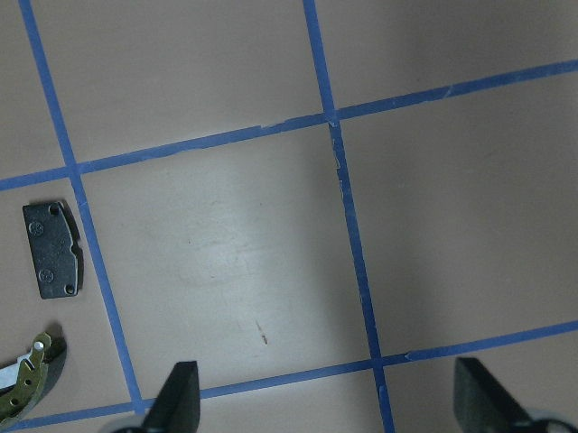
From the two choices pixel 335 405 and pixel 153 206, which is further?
pixel 335 405

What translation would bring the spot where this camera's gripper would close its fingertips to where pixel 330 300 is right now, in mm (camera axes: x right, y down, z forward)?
(24, 21, 239)

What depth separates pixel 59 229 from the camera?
1.257 feet

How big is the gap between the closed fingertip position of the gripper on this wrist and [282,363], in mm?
265

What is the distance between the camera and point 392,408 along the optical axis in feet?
1.36

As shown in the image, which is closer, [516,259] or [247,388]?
[516,259]

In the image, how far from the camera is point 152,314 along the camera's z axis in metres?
0.40

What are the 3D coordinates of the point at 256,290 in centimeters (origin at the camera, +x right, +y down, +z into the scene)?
(-3.4, 6.8, 39.9)

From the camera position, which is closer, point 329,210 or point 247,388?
point 329,210

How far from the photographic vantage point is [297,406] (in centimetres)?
41.7

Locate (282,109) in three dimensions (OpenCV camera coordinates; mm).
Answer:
(-8, -96, 371)

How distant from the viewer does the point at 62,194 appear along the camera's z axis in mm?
387

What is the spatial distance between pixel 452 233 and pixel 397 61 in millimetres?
162

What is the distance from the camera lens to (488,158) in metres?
0.38

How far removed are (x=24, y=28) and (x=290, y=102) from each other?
241mm

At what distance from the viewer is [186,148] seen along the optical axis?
1.241 feet

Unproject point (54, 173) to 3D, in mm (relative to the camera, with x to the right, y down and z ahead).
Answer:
(-217, -41, 384)

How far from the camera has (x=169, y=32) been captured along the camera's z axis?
14.27 inches

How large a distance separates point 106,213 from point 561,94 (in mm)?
422

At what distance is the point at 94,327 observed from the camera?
1.335 feet

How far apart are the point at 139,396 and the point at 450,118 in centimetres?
39.8

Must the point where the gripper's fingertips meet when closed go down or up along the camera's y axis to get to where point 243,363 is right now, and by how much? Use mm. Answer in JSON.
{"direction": "down", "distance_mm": 86}

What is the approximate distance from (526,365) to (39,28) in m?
0.55

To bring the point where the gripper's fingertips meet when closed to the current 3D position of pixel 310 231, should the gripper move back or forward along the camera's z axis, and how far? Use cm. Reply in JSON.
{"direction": "forward", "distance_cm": 22.8}

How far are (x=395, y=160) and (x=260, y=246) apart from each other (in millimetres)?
146
